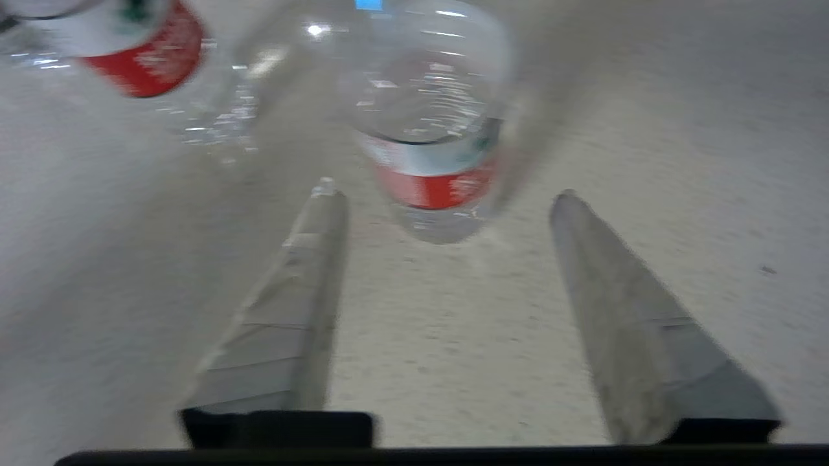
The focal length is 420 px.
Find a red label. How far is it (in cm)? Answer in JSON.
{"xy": [147, 68], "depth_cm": 20.9}
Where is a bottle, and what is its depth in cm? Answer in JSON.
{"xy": [139, 39], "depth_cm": 19.7}
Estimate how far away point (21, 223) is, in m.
0.296
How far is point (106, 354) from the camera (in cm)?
25.2
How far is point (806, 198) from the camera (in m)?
0.223
